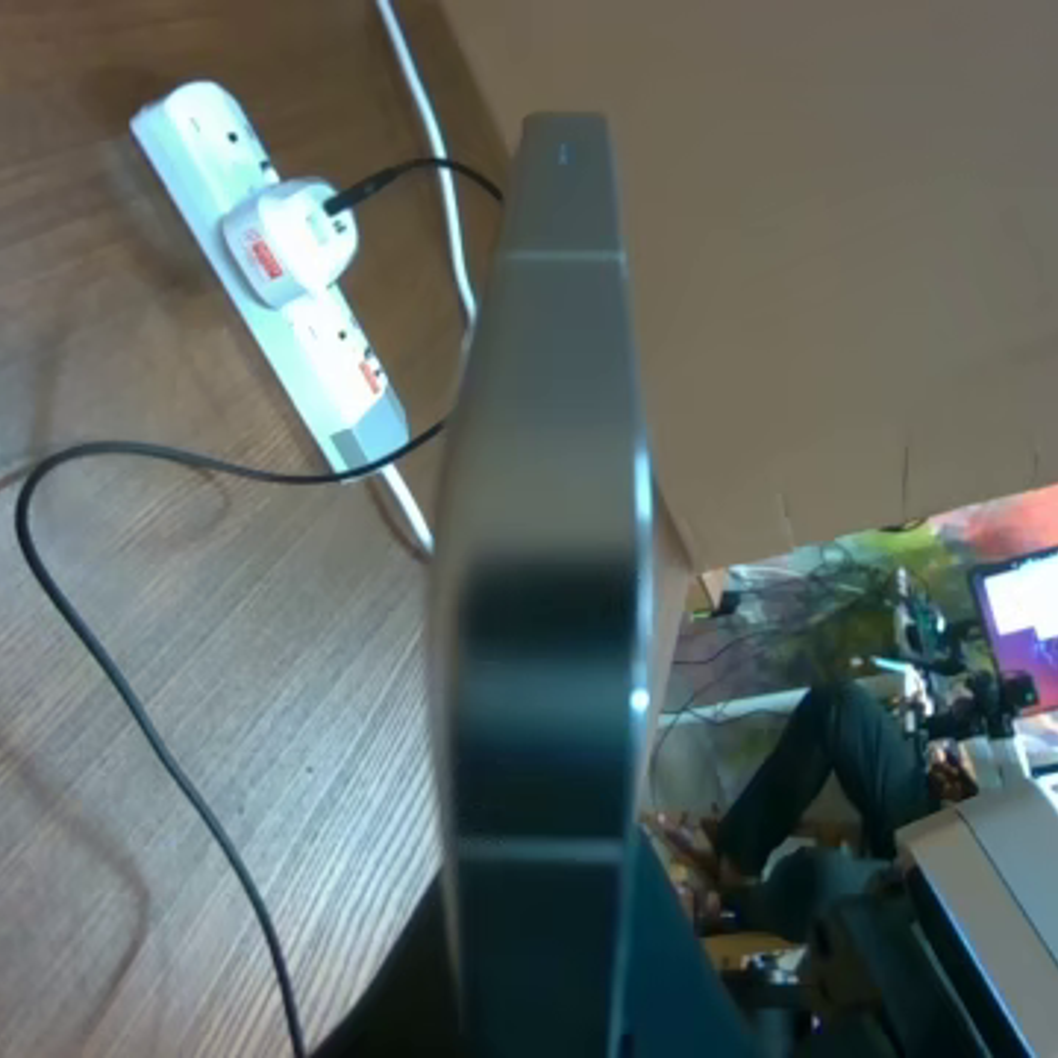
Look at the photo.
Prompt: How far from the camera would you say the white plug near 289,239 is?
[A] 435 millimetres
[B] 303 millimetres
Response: A

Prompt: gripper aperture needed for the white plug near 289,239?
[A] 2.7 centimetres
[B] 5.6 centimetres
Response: B

